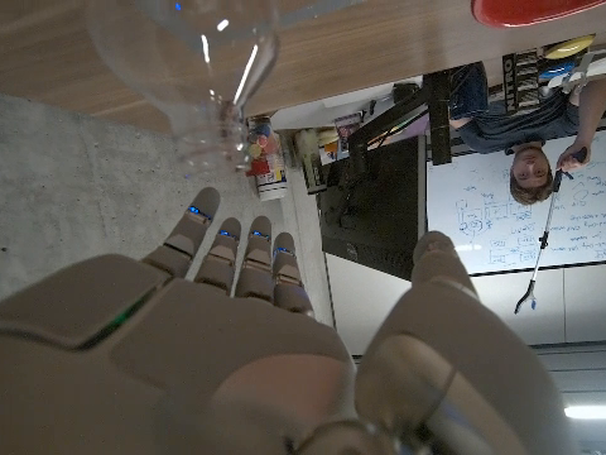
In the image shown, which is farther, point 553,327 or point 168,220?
point 553,327

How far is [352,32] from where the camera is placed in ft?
0.98

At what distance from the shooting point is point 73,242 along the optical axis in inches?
14.38

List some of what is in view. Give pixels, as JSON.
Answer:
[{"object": "bottle", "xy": [197, 70]}]

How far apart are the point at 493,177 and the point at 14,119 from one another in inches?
83.31

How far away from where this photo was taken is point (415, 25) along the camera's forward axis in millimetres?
308

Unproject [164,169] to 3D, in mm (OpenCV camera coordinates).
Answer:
(-267, -102, 553)

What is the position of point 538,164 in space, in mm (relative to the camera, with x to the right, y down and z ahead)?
(1198, -292, 1391)

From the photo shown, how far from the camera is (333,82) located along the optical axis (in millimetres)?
431

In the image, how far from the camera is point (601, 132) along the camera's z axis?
5.322 ft

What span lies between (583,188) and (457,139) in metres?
0.80

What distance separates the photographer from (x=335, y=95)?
491 millimetres

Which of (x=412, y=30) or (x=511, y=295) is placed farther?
(x=511, y=295)

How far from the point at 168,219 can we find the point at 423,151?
2.050 ft

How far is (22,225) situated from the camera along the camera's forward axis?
0.32 metres

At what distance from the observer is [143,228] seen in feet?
1.58

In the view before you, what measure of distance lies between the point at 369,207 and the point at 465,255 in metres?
1.33
